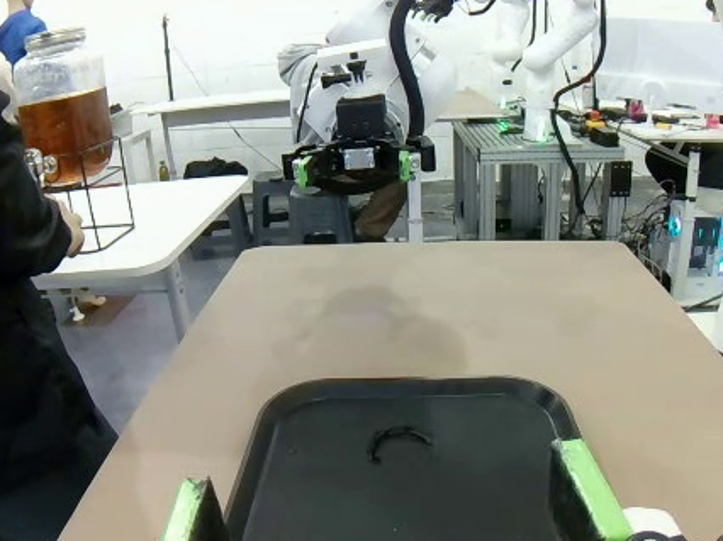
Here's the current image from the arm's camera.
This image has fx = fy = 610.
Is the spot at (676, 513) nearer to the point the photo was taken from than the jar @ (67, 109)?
yes
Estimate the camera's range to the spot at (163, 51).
3.863 m
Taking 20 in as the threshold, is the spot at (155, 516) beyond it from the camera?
no
